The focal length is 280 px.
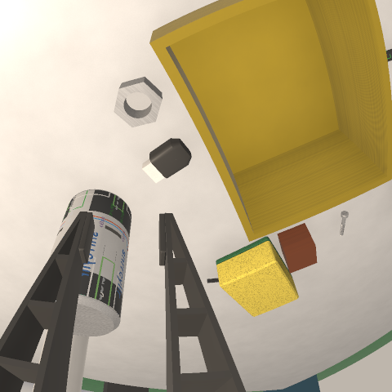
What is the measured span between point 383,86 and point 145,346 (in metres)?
0.554

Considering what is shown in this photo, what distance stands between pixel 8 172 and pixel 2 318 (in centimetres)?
38.4

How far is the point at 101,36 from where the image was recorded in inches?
6.70

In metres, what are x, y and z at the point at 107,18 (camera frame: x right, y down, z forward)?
(-0.058, -0.127, 0.163)

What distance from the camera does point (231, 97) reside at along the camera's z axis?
0.687 ft

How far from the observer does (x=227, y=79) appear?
20.0cm

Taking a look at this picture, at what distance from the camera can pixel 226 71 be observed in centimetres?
19.6

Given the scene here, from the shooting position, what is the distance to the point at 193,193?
0.877 ft

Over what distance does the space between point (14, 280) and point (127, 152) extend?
28.5cm

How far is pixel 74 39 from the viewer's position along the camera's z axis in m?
0.168

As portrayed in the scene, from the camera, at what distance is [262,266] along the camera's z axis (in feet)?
0.955

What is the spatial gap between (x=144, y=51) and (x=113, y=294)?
0.580 ft

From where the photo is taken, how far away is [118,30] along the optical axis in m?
0.170

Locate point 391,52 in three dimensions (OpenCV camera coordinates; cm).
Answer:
(18.0, -12.3, 18.5)

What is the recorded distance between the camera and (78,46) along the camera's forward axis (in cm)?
17.2

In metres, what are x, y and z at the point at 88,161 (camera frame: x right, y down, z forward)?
(-0.095, -0.031, 0.233)
